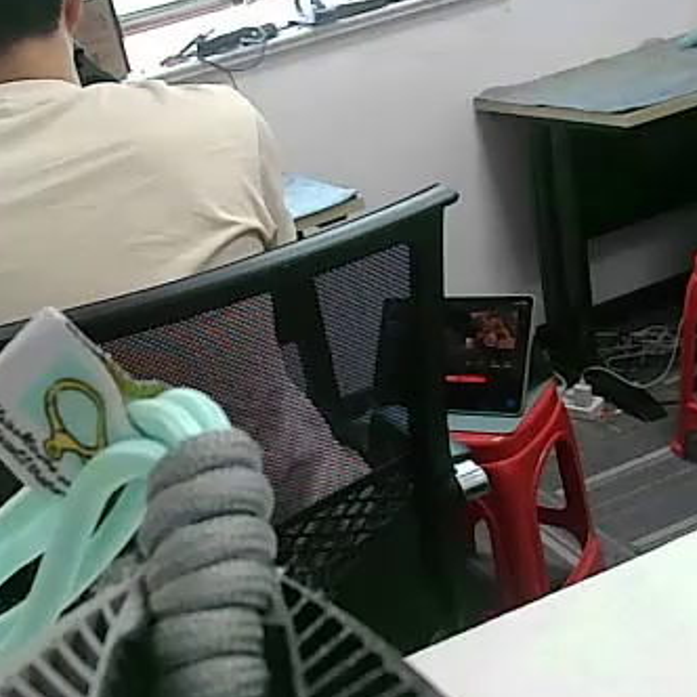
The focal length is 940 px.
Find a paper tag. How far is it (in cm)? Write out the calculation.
Pixel: (47, 406)
Endpoints: (4, 462), (104, 354)
Span in pixels = √((104 - 4)² + (462 - 354)²) = 147 px
Actual span ≈ 2.7 cm
Distance from the camera = focal length × actual span / span in pixels = 940 × 2.7 / 147 = 17.3 cm
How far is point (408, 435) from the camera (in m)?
0.869
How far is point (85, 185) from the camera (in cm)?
87.8
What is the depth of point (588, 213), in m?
2.300
